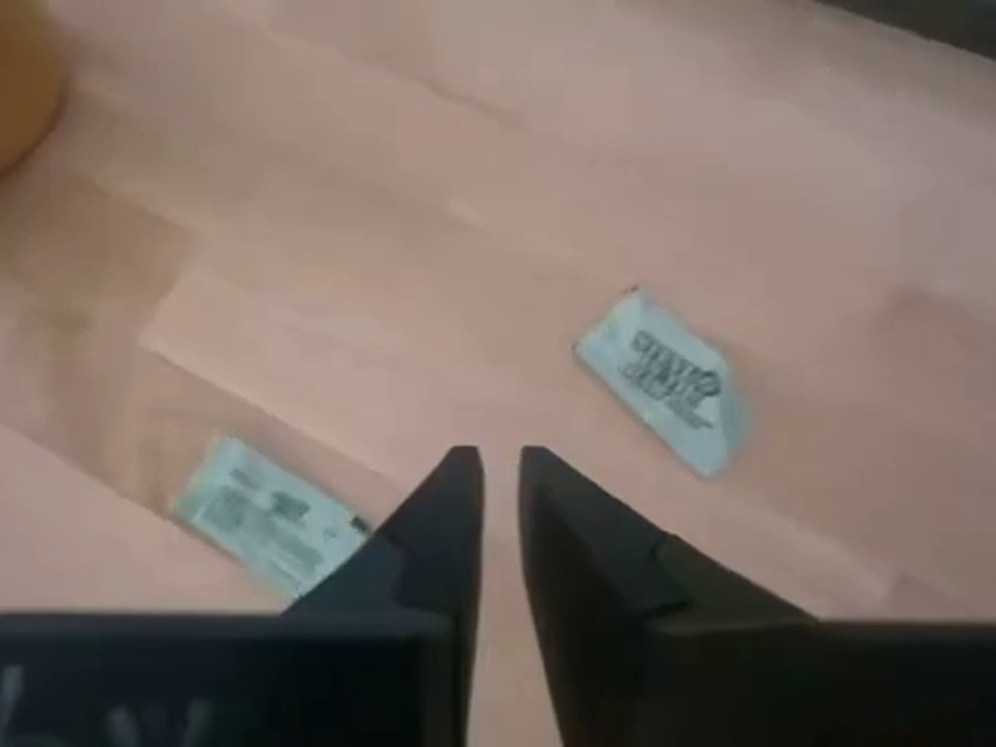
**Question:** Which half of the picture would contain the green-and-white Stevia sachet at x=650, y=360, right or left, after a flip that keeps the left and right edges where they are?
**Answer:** Right

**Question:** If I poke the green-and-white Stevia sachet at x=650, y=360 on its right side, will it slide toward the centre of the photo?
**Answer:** Yes

